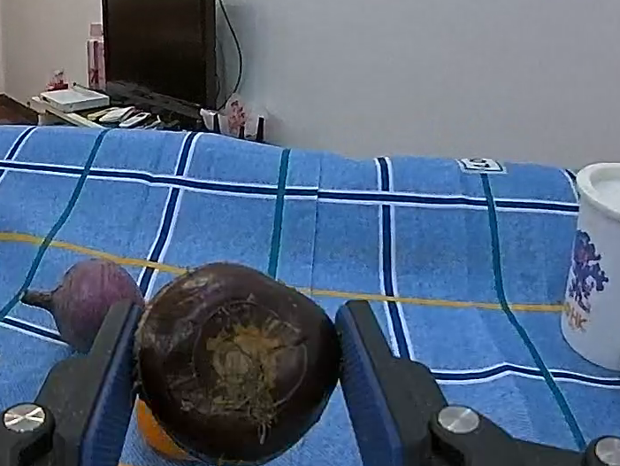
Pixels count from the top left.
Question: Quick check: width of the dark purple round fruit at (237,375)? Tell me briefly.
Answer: roughly 4.1 centimeters

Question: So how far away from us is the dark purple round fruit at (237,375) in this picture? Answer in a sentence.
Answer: The depth is 9.7 centimeters.

